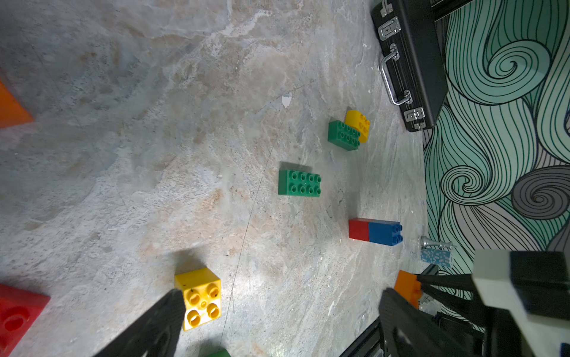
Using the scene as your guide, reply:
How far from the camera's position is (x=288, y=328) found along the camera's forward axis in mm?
278

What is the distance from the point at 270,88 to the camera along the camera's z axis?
0.272 m

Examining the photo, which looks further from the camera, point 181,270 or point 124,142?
point 181,270

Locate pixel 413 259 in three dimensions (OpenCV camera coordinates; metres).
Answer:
(0.367, 0.201, 0.556)

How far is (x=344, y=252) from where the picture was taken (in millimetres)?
362

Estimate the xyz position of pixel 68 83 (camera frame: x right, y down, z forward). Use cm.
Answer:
(-16.5, -7.2, 15.4)

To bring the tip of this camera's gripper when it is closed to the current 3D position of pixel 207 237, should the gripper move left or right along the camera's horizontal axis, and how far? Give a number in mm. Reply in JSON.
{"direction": "left", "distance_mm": 79}

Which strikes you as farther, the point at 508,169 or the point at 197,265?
the point at 508,169

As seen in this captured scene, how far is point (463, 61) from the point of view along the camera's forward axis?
0.599m

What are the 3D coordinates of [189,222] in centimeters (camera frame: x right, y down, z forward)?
(-9.3, 3.8, 20.4)

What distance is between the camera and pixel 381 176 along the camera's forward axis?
18.18 inches

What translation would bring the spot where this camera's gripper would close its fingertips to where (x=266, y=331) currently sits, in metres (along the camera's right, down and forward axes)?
(-0.019, 0.127, 0.160)

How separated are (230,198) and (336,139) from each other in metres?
0.203

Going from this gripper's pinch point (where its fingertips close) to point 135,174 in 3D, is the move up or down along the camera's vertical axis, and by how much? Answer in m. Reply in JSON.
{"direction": "up", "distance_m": 0.057}

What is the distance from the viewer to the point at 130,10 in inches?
7.07

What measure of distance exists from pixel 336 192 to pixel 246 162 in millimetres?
181

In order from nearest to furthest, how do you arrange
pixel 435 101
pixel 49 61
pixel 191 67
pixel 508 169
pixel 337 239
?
pixel 49 61, pixel 191 67, pixel 337 239, pixel 435 101, pixel 508 169

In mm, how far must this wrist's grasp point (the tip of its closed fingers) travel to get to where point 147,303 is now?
155

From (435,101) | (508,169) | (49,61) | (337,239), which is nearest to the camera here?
(49,61)

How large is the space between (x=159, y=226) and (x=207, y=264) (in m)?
0.061

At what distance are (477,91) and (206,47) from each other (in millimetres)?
763

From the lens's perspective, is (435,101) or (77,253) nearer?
(77,253)

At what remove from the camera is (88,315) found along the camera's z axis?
156mm

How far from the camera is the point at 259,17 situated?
0.871 feet

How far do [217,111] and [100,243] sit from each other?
0.156m

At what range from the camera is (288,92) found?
0.293 metres

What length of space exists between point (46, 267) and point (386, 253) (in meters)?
0.529
